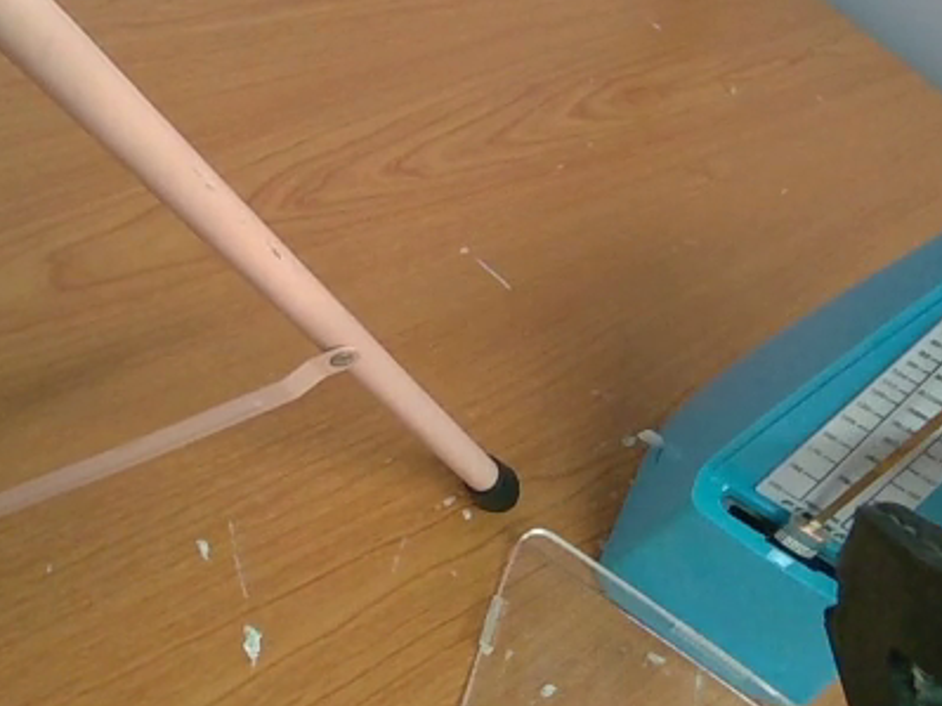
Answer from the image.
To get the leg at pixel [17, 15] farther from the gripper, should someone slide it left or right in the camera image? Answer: left
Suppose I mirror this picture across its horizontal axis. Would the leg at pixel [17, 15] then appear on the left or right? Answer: left
